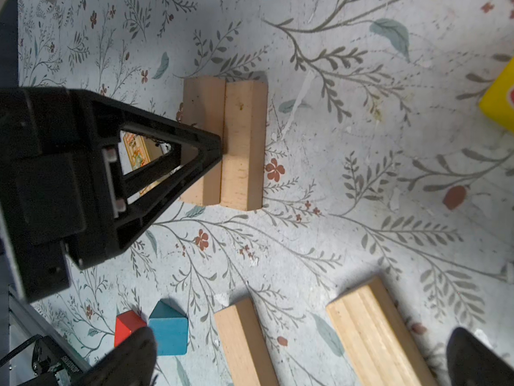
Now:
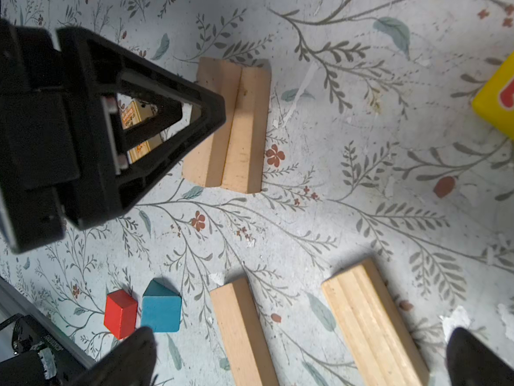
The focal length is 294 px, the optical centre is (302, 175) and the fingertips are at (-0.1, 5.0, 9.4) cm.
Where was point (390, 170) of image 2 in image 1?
[395, 181]
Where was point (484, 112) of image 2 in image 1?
[495, 114]
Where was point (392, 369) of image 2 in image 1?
out of view
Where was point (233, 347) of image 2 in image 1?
[239, 373]
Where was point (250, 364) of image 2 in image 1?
out of view
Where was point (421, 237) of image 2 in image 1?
[432, 253]
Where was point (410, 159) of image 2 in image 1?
[415, 168]
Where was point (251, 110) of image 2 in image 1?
[248, 125]
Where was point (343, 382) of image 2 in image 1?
out of view
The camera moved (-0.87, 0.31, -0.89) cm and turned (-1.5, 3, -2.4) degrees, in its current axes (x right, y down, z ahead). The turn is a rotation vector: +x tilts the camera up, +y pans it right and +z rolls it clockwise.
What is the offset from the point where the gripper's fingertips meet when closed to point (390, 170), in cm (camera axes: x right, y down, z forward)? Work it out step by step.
Match in image 1: (395, 181)
Lens distortion: small
With the camera's turn undone = (395, 181) rotated by (1.5, -3, 2.4) degrees = (378, 177)
Disparity in x = 378 - 390 = -12 px
Pixels from centre = 378 - 302 = 76 px
Depth = (focal length * move right - pixels from centre * move ahead) / disparity = (294 * (-0.87) - 76 * (-0.89)) / (-12) = (-255.78 - (-67.64)) / (-12) = -188.14 / (-12) = 15.7 cm
Right of the camera = (x - centre x) * depth / focal length = (390 - 302) * 15.7 / 294 = 4.7 cm
Down from the camera = (y - centre y) * depth / focal length = (170 - 175) * 15.7 / 294 = -0.3 cm
Offset = (right, down, depth) - fingertips = (4.7, -0.3, 15.7) - (-0.1, 5.0, 9.4) = (4.8, -5.3, 6.3) cm
Between the fingers? no
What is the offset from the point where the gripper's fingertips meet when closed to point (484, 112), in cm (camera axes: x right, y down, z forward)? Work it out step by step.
Match in image 1: (495, 114)
Lens distortion: small
With the camera's turn undone = (495, 114) rotated by (1.5, -3, 2.4) degrees = (477, 116)
Disparity in x = 477 - 484 = -7 px, too small to triangulate
Depth by eye ~ 11.6 cm
Right of the camera ~ 7.2 cm
Down from the camera ~ -2.3 cm
Offset = (right, down, depth) - fingertips = (7.2, -2.3, 11.6) - (-0.1, 5.0, 9.4) = (7.3, -7.3, 2.2) cm
Between the fingers? no
